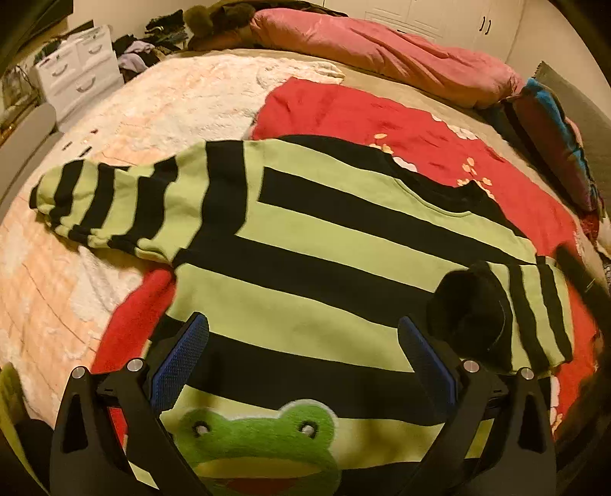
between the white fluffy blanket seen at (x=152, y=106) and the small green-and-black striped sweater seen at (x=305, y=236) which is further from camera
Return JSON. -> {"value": "white fluffy blanket"}
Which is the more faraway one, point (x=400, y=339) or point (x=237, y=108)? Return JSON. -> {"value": "point (x=237, y=108)"}
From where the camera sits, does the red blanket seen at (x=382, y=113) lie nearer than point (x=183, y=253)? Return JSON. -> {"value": false}
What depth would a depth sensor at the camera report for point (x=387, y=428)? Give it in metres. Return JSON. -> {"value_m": 0.125}
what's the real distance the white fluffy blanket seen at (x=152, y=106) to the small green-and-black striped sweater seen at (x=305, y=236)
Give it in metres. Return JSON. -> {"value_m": 0.435}
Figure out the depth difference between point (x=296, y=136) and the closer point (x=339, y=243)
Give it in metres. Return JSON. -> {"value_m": 0.049}
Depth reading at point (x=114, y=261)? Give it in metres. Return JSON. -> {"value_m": 0.179}
